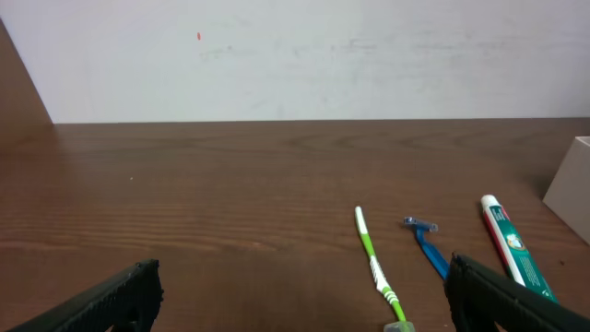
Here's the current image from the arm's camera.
Operator: After spinning the image a half circle, would the teal Colgate toothpaste tube at pixel (525, 273) lie right or left of centre?
Robot: left
Operator: The arm sets a ruler down so it separates the green-and-white toothbrush at pixel (385, 290) from the teal Colgate toothpaste tube at pixel (525, 273). Which side of the ruler is the teal Colgate toothpaste tube at pixel (525, 273) on in the image, left or right?
Robot: right
